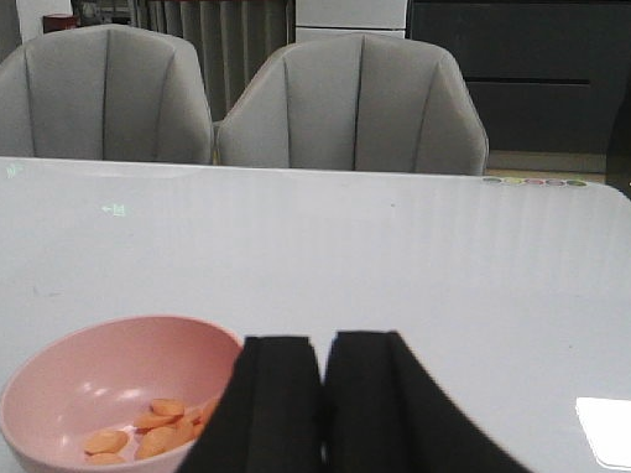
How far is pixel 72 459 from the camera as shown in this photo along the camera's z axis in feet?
1.153

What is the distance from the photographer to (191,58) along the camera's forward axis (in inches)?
46.02

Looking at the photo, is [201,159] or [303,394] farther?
[201,159]

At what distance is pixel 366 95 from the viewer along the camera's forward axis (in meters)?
1.155

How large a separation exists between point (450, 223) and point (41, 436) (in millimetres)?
496

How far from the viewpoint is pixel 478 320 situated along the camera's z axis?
0.517m

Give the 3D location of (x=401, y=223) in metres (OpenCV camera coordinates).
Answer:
(0.100, -0.015, 0.711)

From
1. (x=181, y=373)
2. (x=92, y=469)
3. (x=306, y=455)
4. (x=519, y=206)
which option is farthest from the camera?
(x=519, y=206)

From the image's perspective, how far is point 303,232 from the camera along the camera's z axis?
681mm

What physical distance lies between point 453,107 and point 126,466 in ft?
2.937

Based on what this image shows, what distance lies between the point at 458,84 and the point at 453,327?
2.222 ft

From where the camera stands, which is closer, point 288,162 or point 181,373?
point 181,373

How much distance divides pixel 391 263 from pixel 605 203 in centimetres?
34.3

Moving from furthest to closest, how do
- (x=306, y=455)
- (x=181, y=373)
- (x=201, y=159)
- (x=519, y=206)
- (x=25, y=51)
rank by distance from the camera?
(x=25, y=51) → (x=201, y=159) → (x=519, y=206) → (x=181, y=373) → (x=306, y=455)

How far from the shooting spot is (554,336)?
49.7 centimetres

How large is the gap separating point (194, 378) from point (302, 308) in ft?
0.485

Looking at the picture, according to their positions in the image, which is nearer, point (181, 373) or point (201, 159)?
point (181, 373)

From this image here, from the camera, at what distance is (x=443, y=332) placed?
498 mm

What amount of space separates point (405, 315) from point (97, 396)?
10.01 inches

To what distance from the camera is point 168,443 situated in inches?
14.03

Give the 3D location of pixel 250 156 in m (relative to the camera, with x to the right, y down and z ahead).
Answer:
(-0.120, -0.147, 1.115)

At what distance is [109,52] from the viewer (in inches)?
47.36

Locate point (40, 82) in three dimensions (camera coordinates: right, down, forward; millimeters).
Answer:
(-535, -300, 1176)
